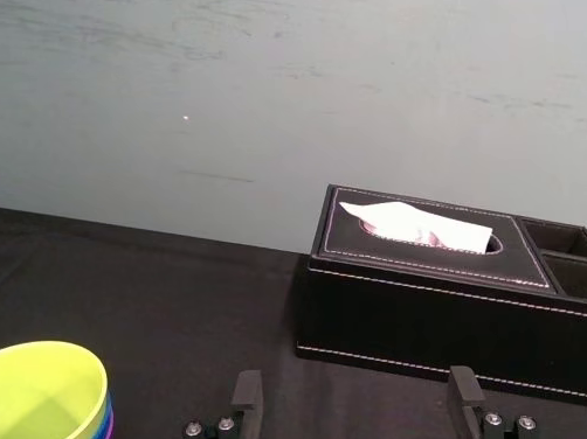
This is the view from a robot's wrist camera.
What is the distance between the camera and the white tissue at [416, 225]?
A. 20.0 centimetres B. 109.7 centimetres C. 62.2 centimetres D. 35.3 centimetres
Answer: D.
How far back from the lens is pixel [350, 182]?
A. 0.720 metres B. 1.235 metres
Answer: A.
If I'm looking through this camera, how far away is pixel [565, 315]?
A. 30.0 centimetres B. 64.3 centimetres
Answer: A.
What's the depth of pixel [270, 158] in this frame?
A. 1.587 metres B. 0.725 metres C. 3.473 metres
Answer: B.
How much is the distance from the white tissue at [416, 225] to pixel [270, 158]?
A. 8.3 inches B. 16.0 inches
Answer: B.
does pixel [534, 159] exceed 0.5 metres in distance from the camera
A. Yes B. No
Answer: A.
